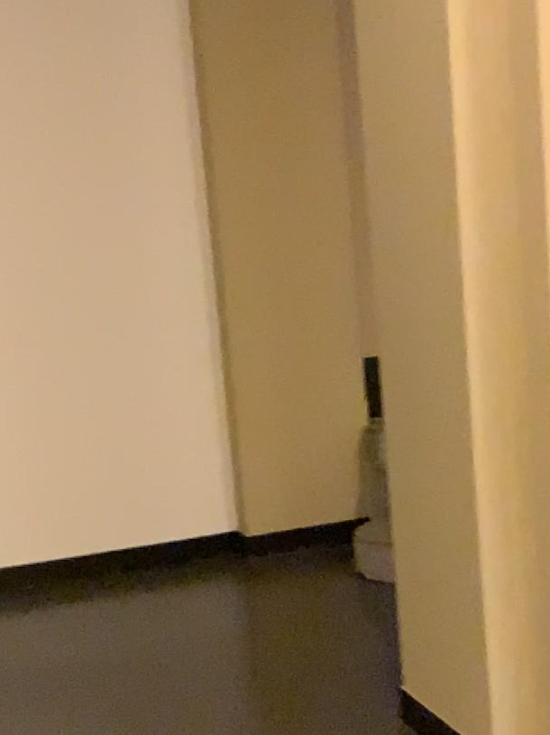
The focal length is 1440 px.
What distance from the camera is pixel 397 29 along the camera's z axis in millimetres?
3315

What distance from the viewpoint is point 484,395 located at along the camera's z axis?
321 centimetres

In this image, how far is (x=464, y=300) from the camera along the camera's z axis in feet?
10.6

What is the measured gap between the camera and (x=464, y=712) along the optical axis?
11.3 feet

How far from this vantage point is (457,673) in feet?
11.3
